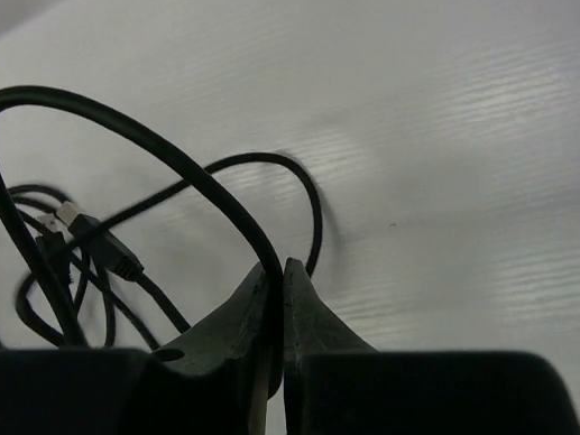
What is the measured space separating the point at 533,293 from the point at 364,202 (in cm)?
9.4

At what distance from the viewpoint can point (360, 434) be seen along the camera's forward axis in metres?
0.030

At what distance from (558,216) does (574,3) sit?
96 mm

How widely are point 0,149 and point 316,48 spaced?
0.246 meters

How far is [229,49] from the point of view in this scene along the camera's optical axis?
251 millimetres

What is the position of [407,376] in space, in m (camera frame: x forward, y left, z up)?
(0.033, -0.009, -0.012)

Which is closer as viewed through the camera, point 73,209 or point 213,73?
point 213,73

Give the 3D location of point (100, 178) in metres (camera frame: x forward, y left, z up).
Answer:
(0.294, 0.126, 0.026)

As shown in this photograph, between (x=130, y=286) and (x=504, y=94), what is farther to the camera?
(x=130, y=286)

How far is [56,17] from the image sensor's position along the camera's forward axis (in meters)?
0.288

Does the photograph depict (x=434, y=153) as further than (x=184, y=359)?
Yes

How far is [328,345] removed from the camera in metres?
0.079

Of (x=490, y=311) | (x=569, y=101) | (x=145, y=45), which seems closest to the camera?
(x=569, y=101)

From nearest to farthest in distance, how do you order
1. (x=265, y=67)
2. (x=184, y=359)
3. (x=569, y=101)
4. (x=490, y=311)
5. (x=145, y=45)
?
(x=184, y=359) < (x=569, y=101) < (x=490, y=311) < (x=265, y=67) < (x=145, y=45)

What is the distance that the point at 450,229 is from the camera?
224mm

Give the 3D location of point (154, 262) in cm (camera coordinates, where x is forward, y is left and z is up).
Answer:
(28.9, 8.8, -3.0)

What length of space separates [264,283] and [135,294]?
0.669ft

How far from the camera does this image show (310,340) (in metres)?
0.082

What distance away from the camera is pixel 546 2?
0.642ft

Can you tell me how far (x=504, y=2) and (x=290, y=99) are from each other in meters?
0.113

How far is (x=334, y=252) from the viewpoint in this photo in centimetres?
24.7

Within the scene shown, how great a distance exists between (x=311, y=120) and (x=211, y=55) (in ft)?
0.235

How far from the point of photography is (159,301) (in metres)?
0.289
